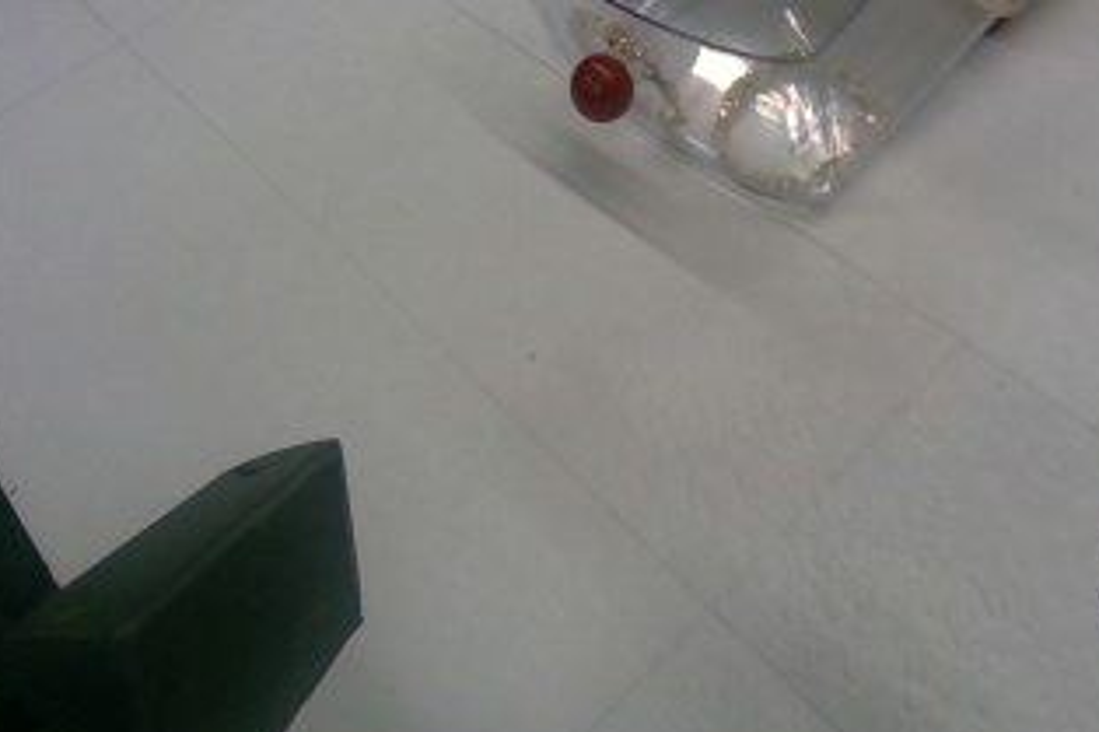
Input: How far into the scene is the shiny red knob, counting from the camera in cm? A rough figure will do. Don't use digits.
Output: Twenty centimetres
